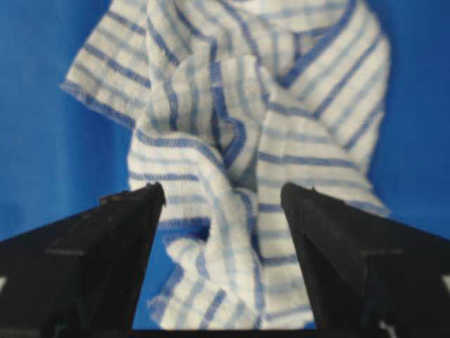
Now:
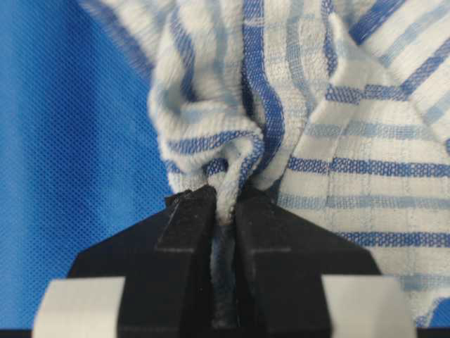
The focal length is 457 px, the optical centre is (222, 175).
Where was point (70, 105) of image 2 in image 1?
[98, 136]
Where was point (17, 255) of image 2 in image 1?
hidden
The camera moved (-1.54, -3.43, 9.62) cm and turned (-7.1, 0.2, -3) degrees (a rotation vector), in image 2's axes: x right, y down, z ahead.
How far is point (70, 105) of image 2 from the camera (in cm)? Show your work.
Same point in image 1: (98, 136)
Lens distortion: small
Corrected for the turn = (98, 136) rotated by (7.1, -0.2, 3) degrees = (98, 71)
Shift in y = 71 - 105 = -34 px
Pixels from centre = 71 - 175 = -104 px
Depth = (focal length * move down - pixels from centre * move ahead) / shift = (457 * (-3.43) - (-104) * 9.62) / (-34) = (-1567.51 - (-1000.48)) / (-34) = -567.03 / (-34) = 16.7 cm
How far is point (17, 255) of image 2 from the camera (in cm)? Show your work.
Same point in image 1: hidden, so can't triangulate
Depth: about 17.6 cm
